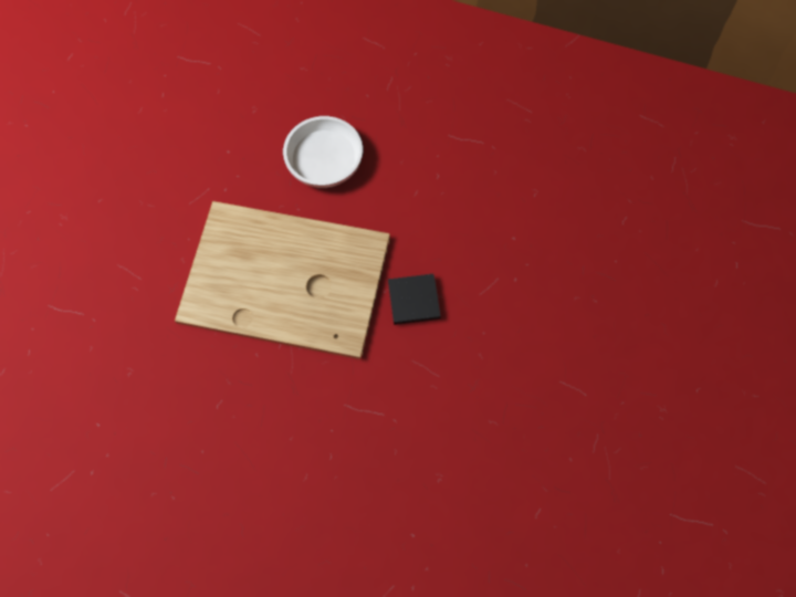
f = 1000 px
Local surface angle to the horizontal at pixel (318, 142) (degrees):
0
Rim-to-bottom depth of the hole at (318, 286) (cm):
0.7
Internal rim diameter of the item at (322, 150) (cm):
8.2
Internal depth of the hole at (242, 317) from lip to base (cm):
0.4
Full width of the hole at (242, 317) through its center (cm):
2.2
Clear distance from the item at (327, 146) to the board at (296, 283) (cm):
3.8
